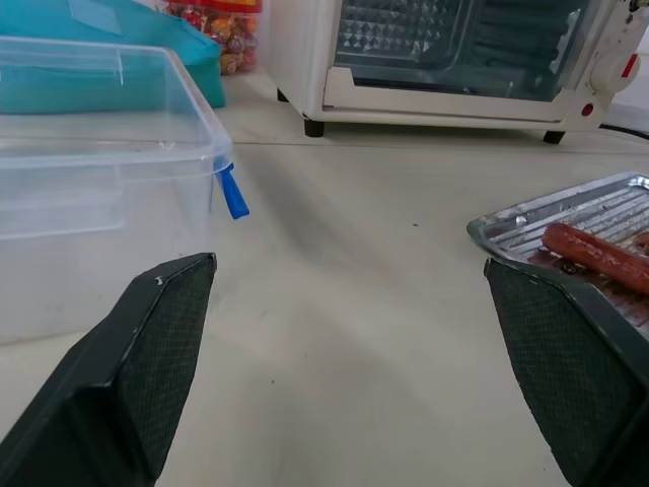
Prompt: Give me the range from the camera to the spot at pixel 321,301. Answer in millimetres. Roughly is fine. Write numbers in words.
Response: One hundred ninety millimetres

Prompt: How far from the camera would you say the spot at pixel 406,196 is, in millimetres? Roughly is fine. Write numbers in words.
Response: Two hundred ninety-nine millimetres

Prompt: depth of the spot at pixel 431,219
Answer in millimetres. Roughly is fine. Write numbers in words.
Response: Two hundred seventy-two millimetres

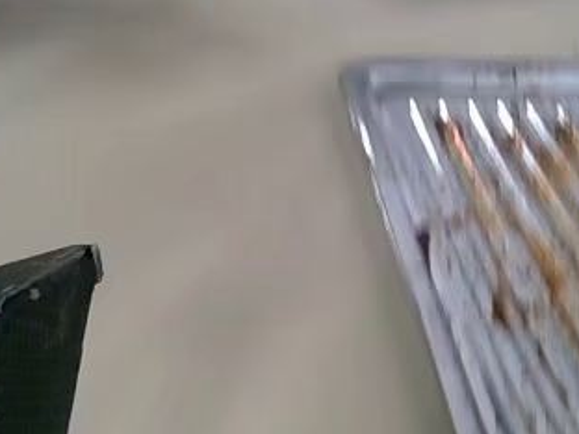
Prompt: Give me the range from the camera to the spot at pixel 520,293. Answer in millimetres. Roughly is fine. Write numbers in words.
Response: Two hundred thirteen millimetres

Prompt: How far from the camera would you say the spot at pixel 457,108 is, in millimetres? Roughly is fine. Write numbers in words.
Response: Two hundred ninety-four millimetres

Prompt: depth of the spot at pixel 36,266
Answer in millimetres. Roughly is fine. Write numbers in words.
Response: Eighty-seven millimetres

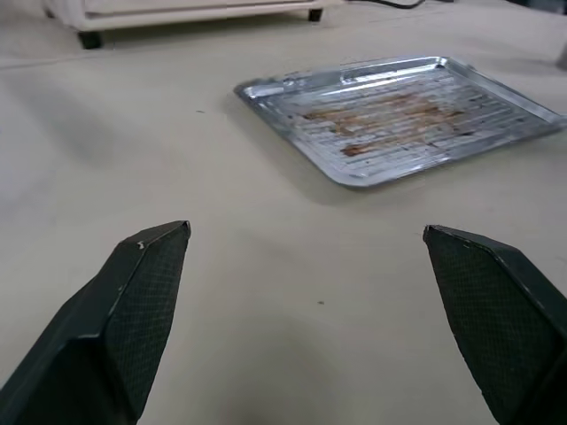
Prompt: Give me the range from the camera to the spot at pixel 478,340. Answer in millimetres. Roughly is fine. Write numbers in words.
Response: Seventy-five millimetres

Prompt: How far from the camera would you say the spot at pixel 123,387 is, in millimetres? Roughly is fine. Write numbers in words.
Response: Sixty-two millimetres

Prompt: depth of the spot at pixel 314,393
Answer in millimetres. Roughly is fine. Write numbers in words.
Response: One hundred six millimetres

